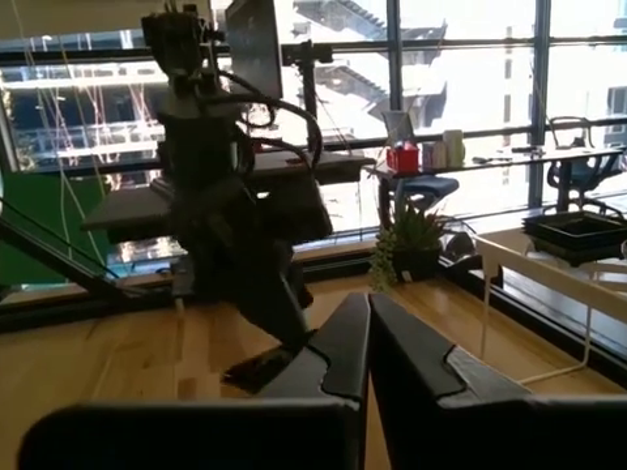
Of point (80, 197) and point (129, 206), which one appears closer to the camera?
point (129, 206)

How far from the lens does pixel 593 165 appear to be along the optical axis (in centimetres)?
332.4

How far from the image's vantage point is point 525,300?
543 mm

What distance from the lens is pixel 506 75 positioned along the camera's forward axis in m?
3.579

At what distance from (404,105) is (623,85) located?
2185 mm

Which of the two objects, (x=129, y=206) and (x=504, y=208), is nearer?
(x=129, y=206)

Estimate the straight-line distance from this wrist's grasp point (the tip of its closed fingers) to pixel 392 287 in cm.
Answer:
56.8

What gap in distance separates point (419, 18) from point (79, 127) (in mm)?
2774

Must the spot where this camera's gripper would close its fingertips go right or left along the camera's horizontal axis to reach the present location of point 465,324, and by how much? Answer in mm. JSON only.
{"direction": "right", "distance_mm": 181}

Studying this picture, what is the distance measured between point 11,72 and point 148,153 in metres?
1.038

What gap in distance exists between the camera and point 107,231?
3.470ft

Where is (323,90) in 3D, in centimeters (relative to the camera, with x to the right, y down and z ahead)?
(8.2, -115.5, 337.0)

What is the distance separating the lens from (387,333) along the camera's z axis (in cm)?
8.1

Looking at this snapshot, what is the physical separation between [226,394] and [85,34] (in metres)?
3.442

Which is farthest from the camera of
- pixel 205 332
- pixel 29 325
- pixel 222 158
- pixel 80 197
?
pixel 80 197

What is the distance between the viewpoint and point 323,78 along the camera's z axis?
10.987 feet

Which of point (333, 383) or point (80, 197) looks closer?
point (333, 383)

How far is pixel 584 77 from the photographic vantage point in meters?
3.724

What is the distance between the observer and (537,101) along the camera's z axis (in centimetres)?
369.7

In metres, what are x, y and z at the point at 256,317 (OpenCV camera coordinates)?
(-0.042, 0.062, 0.316)

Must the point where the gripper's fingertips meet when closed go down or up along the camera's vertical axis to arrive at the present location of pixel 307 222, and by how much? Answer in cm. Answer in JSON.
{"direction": "up", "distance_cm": 2.9}

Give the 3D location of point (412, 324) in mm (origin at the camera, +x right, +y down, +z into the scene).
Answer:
(20, 18, 83)

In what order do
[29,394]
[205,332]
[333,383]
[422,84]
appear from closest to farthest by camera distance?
[333,383] < [29,394] < [205,332] < [422,84]

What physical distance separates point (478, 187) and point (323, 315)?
3228 mm

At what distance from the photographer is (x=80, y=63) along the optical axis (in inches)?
121.57

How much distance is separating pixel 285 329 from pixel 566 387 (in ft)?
0.944

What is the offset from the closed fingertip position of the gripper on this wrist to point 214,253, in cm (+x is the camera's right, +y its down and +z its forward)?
(-8.8, -0.4, 20.6)
